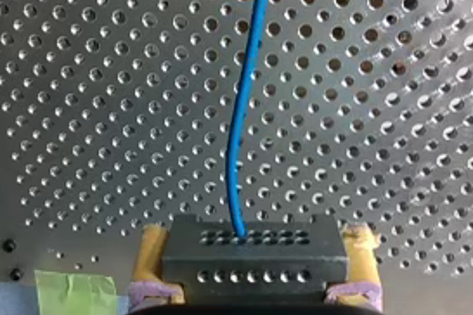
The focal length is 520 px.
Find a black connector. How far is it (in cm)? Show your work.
Position in the image: (253, 258)
Edge pixels: (161, 258), (345, 258)
Size in pixels = 345 - 161 = 184 px
Real size ≈ 4.2 cm
Depth = focal length * real size / size in pixels = 520 * 4.2 / 184 = 11.9 cm
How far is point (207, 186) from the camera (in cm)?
39.0
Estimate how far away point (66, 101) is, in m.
0.37
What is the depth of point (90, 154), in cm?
38.7
